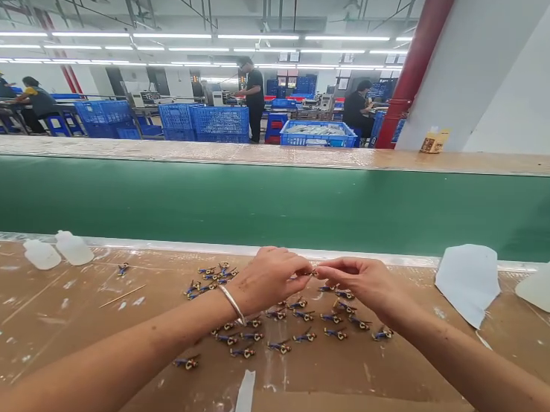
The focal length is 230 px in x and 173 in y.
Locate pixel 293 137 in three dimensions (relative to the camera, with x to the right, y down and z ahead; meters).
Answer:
(0.101, -0.504, 1.267)

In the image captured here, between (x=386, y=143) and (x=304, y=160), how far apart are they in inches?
41.02

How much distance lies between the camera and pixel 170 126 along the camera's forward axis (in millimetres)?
2616

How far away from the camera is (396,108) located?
4.962 ft

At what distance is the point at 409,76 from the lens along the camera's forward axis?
4.335ft

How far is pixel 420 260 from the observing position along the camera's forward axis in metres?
0.44

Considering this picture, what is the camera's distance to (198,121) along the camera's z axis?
2421 millimetres

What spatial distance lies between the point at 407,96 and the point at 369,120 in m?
1.43

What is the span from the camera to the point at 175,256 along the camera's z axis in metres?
0.43

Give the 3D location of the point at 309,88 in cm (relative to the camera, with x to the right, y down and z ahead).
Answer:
(86.0, -386.2, 554.0)

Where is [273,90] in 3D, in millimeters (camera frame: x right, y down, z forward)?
(-41, -3922, 5725)

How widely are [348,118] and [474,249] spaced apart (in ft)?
9.26

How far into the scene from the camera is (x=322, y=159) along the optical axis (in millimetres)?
1003

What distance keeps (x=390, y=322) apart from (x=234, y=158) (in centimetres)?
91.8

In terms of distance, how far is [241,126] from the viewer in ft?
7.82

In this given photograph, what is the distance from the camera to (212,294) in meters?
0.27
